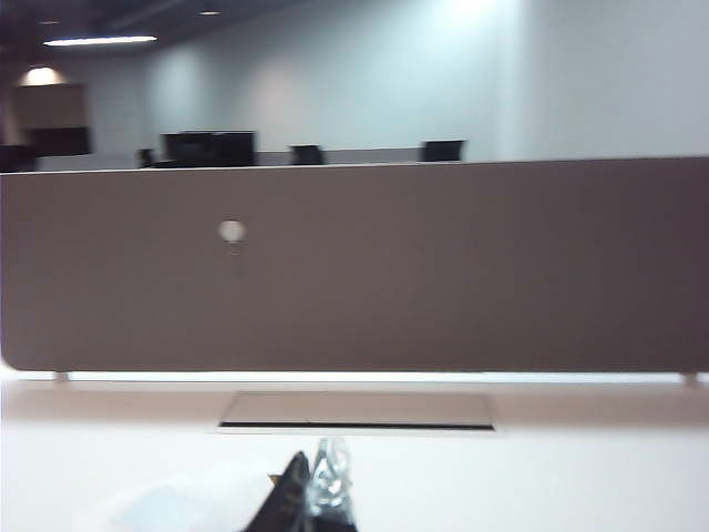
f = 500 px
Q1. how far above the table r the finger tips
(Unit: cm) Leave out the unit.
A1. 30.7

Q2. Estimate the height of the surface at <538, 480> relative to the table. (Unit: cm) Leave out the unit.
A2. 0.0

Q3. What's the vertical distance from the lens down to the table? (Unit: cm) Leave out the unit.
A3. 36.5

